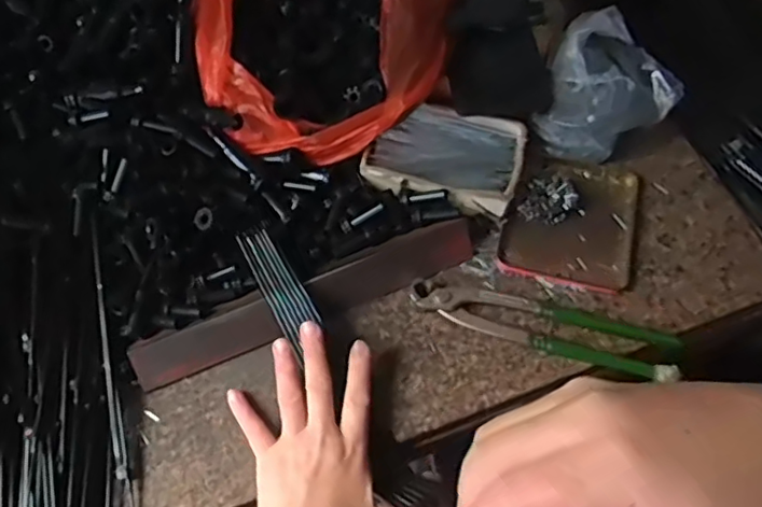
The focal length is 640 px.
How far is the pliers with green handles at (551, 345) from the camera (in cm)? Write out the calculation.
Edges: (409, 296), (677, 366)
Actual size ≈ 21.2 cm
Size in pixels = sqrt((677 - 409)^2 + (366 - 296)^2) = 277 px
Distance from the camera = focal length * actual size / size in pixels = 640 * 21.2 / 277 = 49.0 cm
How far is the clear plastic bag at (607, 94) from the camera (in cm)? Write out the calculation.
Edges: (546, 151), (654, 58)
Actual size ≈ 12.4 cm
Size in pixels = sqrt((654 - 546)^2 + (151 - 58)^2) = 143 px
Distance from the camera = focal length * actual size / size in pixels = 640 * 12.4 / 143 = 55.5 cm
